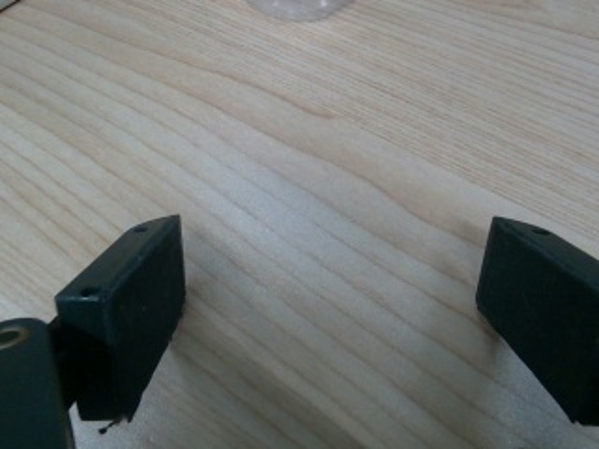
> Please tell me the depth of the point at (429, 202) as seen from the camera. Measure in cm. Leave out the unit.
11.5
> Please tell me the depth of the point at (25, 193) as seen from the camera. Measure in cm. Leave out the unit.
11.5
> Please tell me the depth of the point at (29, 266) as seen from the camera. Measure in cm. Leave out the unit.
10.5
